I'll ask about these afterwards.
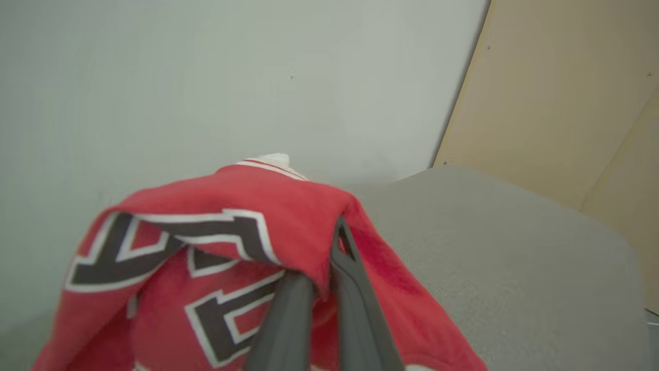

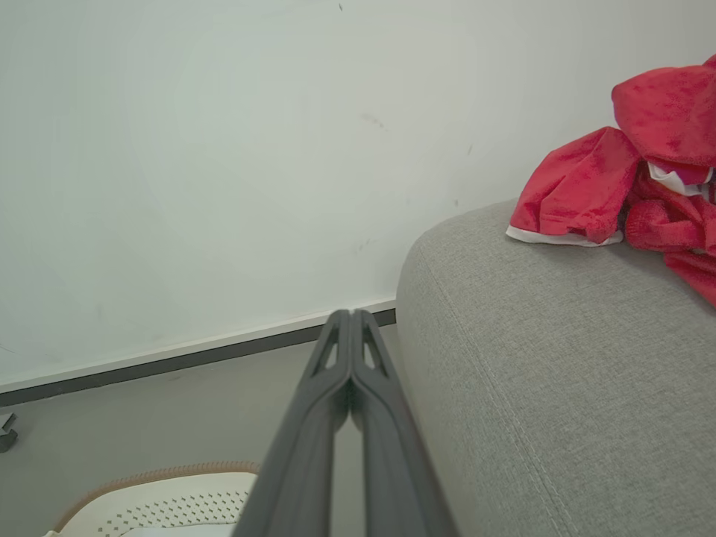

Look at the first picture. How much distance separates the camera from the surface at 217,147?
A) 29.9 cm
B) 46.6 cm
B)
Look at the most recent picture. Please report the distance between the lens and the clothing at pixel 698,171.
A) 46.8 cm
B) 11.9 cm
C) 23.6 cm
C)
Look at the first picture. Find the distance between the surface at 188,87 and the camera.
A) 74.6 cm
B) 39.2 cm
B)
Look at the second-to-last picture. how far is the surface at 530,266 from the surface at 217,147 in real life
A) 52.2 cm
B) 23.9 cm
A)
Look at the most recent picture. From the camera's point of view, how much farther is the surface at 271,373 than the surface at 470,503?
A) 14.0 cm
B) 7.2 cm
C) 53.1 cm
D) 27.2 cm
C)
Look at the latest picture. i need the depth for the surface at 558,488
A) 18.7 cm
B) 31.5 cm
A)
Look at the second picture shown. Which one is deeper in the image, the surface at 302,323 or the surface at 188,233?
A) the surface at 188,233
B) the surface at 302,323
B)
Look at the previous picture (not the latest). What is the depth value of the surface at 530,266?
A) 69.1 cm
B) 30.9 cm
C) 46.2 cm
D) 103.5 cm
B)
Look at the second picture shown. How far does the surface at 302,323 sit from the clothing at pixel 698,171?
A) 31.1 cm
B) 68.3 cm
B)
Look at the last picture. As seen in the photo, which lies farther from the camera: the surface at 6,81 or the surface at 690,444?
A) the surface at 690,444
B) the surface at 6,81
B)
